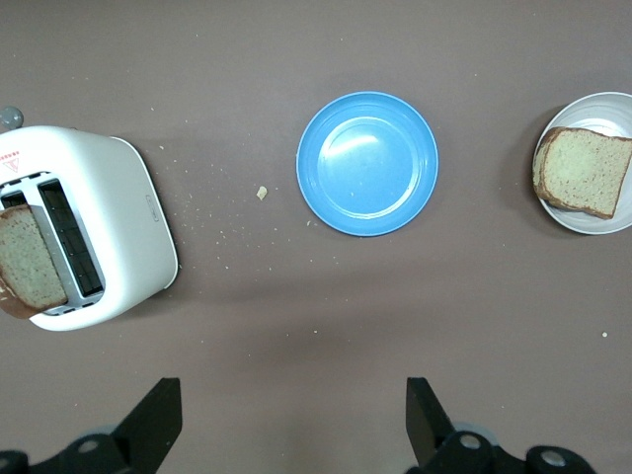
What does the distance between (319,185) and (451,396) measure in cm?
39.3

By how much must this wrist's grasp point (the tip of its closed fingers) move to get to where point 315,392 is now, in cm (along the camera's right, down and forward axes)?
(0.5, 17.6, 43.8)

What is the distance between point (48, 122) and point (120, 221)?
24.4 centimetres

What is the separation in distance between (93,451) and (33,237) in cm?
38.2

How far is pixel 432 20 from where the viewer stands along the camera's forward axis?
0.527m

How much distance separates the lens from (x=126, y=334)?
1.925 ft

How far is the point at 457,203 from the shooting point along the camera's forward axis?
563 mm

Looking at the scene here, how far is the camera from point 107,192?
1.393ft

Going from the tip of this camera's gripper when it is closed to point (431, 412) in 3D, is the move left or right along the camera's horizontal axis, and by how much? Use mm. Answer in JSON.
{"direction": "right", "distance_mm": 46}

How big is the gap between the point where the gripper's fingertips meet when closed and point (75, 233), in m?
0.371

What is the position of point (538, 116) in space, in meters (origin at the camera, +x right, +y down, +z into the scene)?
(0.316, -0.181, 0.546)

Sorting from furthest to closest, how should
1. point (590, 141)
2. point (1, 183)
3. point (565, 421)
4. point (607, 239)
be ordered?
1. point (565, 421)
2. point (607, 239)
3. point (590, 141)
4. point (1, 183)

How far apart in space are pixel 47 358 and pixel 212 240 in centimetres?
32.4

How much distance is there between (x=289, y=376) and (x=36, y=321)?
1.131 feet

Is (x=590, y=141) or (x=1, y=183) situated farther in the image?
(x=590, y=141)

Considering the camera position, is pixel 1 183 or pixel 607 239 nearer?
pixel 1 183

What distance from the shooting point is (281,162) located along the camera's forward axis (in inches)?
21.77

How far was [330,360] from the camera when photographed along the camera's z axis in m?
0.595

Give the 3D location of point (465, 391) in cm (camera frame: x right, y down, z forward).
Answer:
(23.3, 23.9, 60.4)

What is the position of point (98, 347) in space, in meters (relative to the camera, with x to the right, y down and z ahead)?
(-0.343, 0.164, 0.589)

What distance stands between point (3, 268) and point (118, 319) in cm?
25.6

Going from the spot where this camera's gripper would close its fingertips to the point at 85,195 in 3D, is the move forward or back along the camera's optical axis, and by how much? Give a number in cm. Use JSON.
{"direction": "forward", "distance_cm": 23.7}

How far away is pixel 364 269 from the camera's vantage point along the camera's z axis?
575 mm

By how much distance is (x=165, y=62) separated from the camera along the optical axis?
20.96 inches

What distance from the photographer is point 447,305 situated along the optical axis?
58.4 cm

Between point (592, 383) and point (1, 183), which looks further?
point (592, 383)

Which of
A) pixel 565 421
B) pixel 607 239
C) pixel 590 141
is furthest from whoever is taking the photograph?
pixel 565 421
